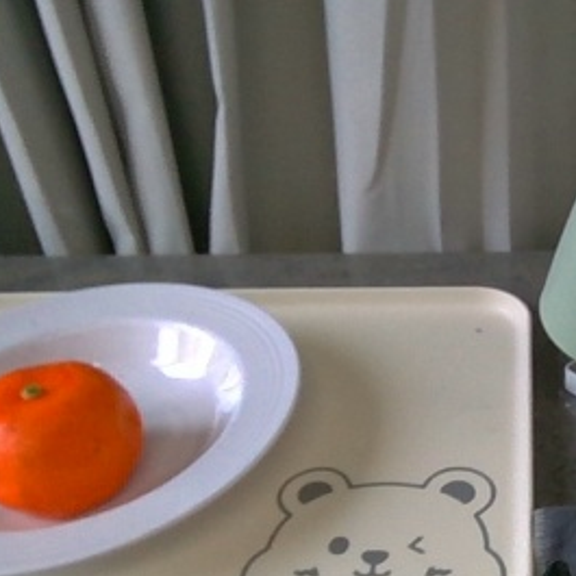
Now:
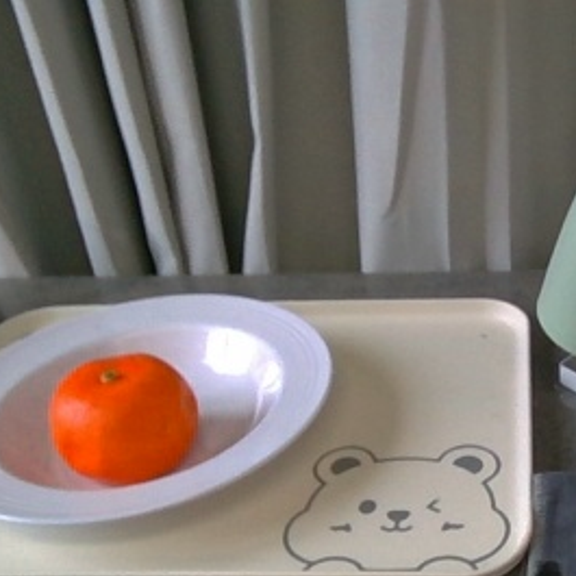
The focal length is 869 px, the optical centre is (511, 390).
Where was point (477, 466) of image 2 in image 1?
[468, 494]
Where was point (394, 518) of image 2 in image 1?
[370, 561]
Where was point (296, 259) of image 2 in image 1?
[270, 236]
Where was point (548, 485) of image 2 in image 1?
[552, 525]
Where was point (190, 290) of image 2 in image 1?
[144, 275]
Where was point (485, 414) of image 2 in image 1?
[479, 427]
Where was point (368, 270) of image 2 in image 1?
[350, 250]
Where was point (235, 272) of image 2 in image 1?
[201, 252]
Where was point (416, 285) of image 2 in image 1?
[403, 269]
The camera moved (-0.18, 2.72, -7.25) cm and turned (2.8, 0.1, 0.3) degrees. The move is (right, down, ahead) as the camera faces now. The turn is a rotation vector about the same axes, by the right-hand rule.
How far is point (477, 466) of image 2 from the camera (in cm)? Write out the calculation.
In image 1: (468, 494)
Lens distortion: small
Without the rotation = (468, 494) rotated by (-2.8, -0.1, -0.3) degrees = (467, 538)
Parallax in y = 538 - 466 = 72 px
Pixels from centre = 538 - 390 = 148 px
Depth = (focal length × move down - pixels from centre × move ahead) / parallax = (869 × 2.72 - 148 × (-7.25)) / 72 = (2363.68 - (-1073)) / 72 = 3436.68 / 72 = 47.7 cm
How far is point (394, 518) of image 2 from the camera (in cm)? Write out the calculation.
In image 1: (370, 561)
Lens distortion: small
Without the rotation = (370, 561) rotated by (-2.8, -0.1, -0.3) degrees = (368, 606)
Parallax in y = 606 - 518 = 88 px
Pixels from centre = 606 - 390 = 216 px
Depth = (focal length × move down - pixels from centre × move ahead) / parallax = (869 × 2.72 - 216 × (-7.25)) / 88 = (2363.68 - (-1566)) / 88 = 3929.68 / 88 = 44.7 cm
